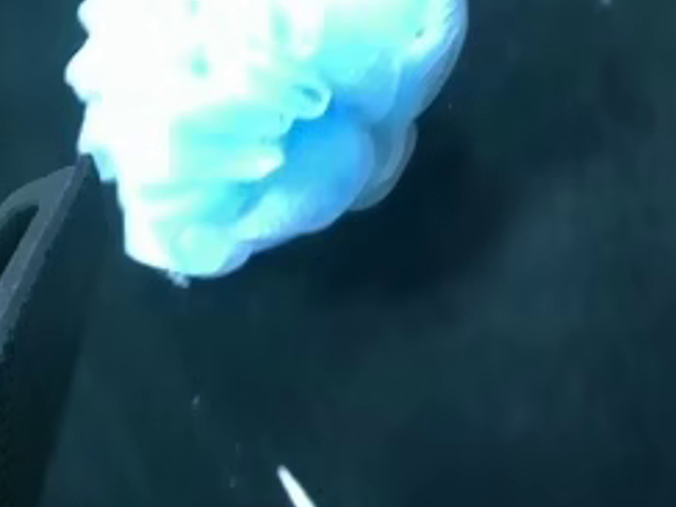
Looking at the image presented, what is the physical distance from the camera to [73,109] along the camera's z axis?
1.347 feet

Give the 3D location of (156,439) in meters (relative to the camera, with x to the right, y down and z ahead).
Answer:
(-0.066, 0.068, 0.333)

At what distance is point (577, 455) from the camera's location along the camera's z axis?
0.274 m

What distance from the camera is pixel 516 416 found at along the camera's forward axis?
0.936 feet

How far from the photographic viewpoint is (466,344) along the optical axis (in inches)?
11.83

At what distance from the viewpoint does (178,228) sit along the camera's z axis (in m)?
0.303

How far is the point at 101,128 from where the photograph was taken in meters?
0.284

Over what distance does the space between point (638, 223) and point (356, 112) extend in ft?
0.328

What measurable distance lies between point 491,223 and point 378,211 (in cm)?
4.3

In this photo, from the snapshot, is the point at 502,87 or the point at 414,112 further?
the point at 502,87

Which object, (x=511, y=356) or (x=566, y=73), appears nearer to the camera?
(x=511, y=356)

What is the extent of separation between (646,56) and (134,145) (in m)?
0.178

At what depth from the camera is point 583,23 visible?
0.328 meters

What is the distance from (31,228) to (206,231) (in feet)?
0.626

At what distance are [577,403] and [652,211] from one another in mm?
68

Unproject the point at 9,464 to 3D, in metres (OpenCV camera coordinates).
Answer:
(-0.034, 0.022, 0.095)

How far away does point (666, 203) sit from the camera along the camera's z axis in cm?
29.2

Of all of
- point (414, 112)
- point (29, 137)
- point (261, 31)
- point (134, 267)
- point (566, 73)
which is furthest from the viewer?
point (29, 137)

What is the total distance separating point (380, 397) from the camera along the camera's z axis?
30.5 centimetres

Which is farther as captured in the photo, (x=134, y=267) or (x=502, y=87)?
(x=134, y=267)

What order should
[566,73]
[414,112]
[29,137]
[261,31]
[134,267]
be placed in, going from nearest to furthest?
[261,31]
[414,112]
[566,73]
[134,267]
[29,137]

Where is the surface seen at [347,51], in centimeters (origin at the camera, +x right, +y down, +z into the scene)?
(0.3, -6.0, 26.6)

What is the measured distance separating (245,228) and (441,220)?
0.072 metres
